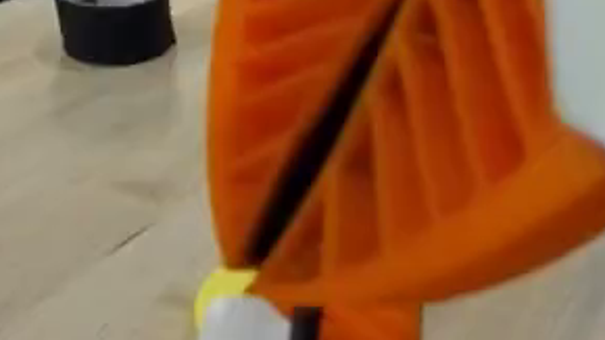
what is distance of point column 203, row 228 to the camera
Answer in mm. That's 448 millimeters.
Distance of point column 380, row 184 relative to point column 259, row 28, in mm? Approximately 41 millimeters.
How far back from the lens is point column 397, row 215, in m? 0.113 meters, roughly.
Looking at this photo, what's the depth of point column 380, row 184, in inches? 4.6 inches or so.
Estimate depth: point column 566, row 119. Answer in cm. It's 8.8 centimeters away.
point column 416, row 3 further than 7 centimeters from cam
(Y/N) Y
